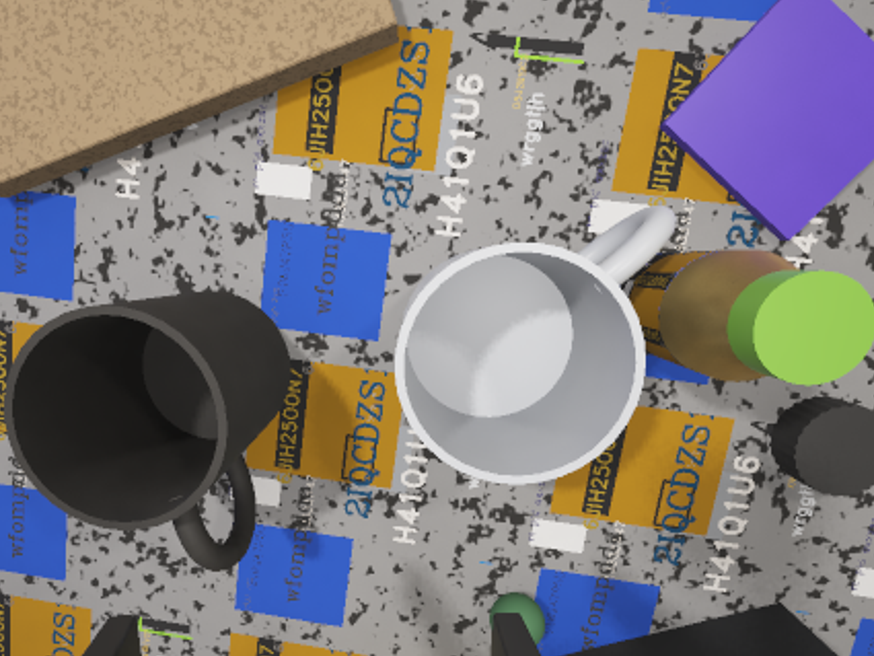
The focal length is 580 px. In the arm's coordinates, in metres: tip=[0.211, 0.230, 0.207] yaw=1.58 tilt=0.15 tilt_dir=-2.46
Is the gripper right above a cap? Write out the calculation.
Cap: at (833, 445)
Spot straight below the gripper: (370, 436)
Offset right in the image ≈ 0.199 m
Offset up in the image ≈ 0.005 m
Image right, in the arm's axes = (cos(yaw), sin(yaw)) = (cos(1.58), sin(1.58)) = (-0.009, 1.000)
Image up, in the arm's axes = (-sin(yaw), cos(yaw)) = (-1.000, -0.009)
Move = offset right · image right + offset up · image up = 0.199 · (-0.009, 1.000) + 0.005 · (-1.000, -0.009) = (-0.007, 0.199) m
Goal = tip + move = (0.211, 0.230) + (-0.007, 0.199) = (0.204, 0.429) m
Distance to move = √((-0.007)² + 0.199²) = 0.199 m
Lined up (within 0.02 m)? 0.199 ≥ 0.02, so no
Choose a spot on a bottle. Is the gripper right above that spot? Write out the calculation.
Bottle: at (751, 315)
Spot straight below the gripper: (370, 436)
Offset right in the image ≈ 0.110 m
Offset up in the image ≈ 0.069 m
Image right, in the arm's axes = (cos(yaw), sin(yaw)) = (cos(1.58), sin(1.58)) = (-0.009, 1.000)
Image up, in the arm's axes = (-sin(yaw), cos(yaw)) = (-1.000, -0.009)
Move = offset right · image right + offset up · image up = 0.110 · (-0.009, 1.000) + 0.069 · (-1.000, -0.009) = (-0.070, 0.109) m
Goal = tip + move = (0.211, 0.230) + (-0.070, 0.109) = (0.141, 0.339) m
Distance to move = √((-0.070)² + 0.109²) = 0.130 m
Lined up (within 0.02 m)? 0.130 ≥ 0.02, so no
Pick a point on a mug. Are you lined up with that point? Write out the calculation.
Mug: at (527, 352)
Spot straight below the gripper: (370, 436)
Offset right in the image ≈ 0.072 m
Offset up in the image ≈ 0.042 m
Image right, in the arm's axes = (cos(yaw), sin(yaw)) = (cos(1.58), sin(1.58)) = (-0.009, 1.000)
Image up, in the arm's axes = (-sin(yaw), cos(yaw)) = (-1.000, -0.009)
Move = offset right · image right + offset up · image up = 0.072 · (-0.009, 1.000) + 0.042 · (-1.000, -0.009) = (-0.043, 0.072) m
Goal = tip + move = (0.211, 0.230) + (-0.043, 0.072) = (0.168, 0.302) m
Distance to move = √((-0.043)² + 0.072²) = 0.084 m
Lined up (within 0.02 m)? 0.084 ≥ 0.02, so no
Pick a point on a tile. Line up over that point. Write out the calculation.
Tile: at (794, 112)
Spot straight below the gripper: (370, 436)
Offset right in the image ≈ 0.174 m
Offset up in the image ≈ 0.142 m
Image right, in the arm's axes = (cos(yaw), sin(yaw)) = (cos(1.58), sin(1.58)) = (-0.009, 1.000)
Image up, in the arm's axes = (-sin(yaw), cos(yaw)) = (-1.000, -0.009)
Move = offset right · image right + offset up · image up = 0.174 · (-0.009, 1.000) + 0.142 · (-1.000, -0.009) = (-0.144, 0.173) m
Goal = tip + move = (0.211, 0.230) + (-0.144, 0.173) = (0.067, 0.403) m
Distance to move = √((-0.144)² + 0.173²) = 0.225 m
Lined up to begin with (within 0.02 m)? 0.225 ≥ 0.02, so no
